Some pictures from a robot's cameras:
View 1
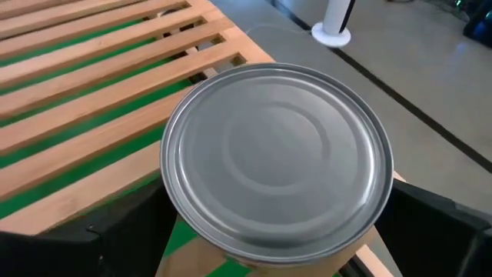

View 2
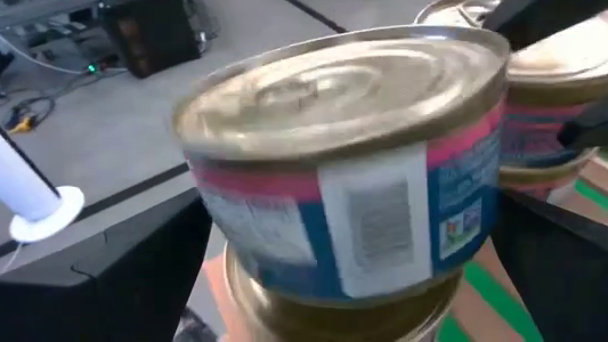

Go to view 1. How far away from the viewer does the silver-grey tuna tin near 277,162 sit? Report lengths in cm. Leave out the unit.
8.9
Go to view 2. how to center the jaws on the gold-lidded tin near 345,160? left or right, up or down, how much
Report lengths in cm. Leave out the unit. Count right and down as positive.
(-0.5, -2.9)
